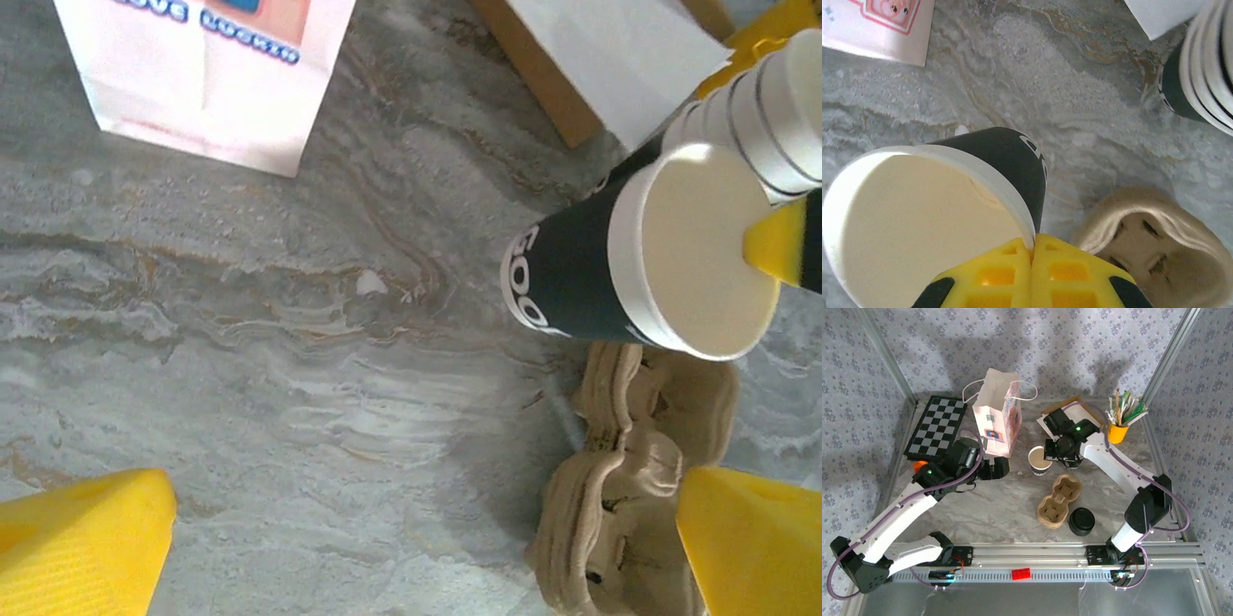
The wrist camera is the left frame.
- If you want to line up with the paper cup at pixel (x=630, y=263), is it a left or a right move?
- Right.
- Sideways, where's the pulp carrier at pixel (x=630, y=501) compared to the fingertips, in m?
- Right by 0.138 m.
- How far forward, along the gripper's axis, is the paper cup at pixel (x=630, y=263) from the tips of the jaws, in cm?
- 11.2 cm.
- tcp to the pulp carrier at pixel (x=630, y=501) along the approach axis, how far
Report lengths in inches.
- 7.0 in.
